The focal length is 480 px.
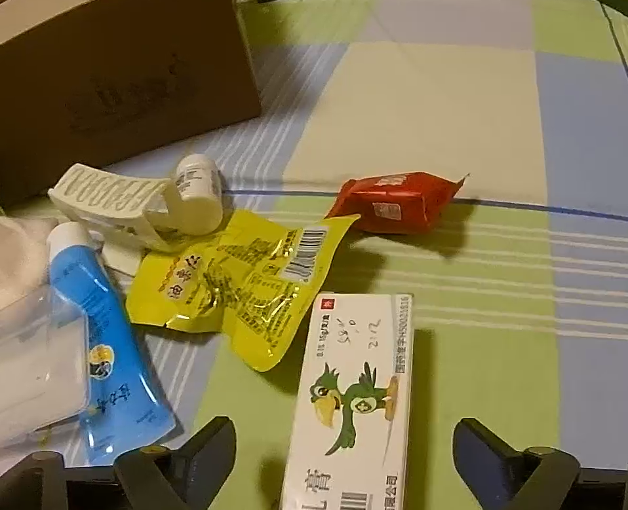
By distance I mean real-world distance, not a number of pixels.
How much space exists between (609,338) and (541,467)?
0.134m

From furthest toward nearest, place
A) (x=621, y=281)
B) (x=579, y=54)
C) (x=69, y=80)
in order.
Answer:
(x=579, y=54), (x=69, y=80), (x=621, y=281)

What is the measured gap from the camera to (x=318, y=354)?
17.4 cm

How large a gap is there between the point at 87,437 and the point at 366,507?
13.1 cm

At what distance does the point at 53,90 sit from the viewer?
0.265m

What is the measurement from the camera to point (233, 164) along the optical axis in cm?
29.2

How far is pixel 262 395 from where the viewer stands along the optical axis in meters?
0.196

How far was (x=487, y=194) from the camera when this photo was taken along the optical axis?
0.804 ft

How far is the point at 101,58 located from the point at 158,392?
0.648 ft

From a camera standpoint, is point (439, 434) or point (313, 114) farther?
point (313, 114)

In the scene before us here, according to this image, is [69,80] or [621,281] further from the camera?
[69,80]

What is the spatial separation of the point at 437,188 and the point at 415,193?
1.2 centimetres

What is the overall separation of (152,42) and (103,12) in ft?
0.119

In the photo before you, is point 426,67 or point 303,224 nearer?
point 303,224

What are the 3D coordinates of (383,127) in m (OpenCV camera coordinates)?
(0.042, -0.078, 0.292)

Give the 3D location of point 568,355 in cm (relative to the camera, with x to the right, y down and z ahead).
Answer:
(10.6, 4.0, 18.2)

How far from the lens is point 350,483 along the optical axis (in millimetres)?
141

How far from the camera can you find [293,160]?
0.286m

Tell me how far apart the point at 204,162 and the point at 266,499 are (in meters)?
0.183

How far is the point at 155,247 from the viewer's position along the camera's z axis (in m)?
0.241

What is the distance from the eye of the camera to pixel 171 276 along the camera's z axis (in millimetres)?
226

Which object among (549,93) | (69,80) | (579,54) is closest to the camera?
(69,80)

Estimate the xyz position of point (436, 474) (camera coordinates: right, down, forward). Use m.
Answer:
(0.045, 0.080, 0.163)
